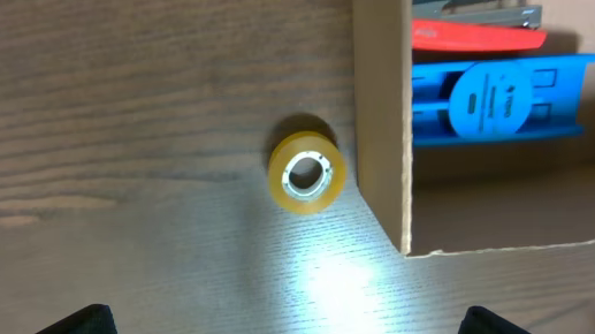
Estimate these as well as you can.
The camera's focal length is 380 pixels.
Q: Moving the yellow tape roll horizontally to reach the blue magnetic whiteboard duster: right or left?
A: Right
Q: Looking at the gripper camera image, is the yellow tape roll wider than 40 mm? Reply YES or NO.
A: YES
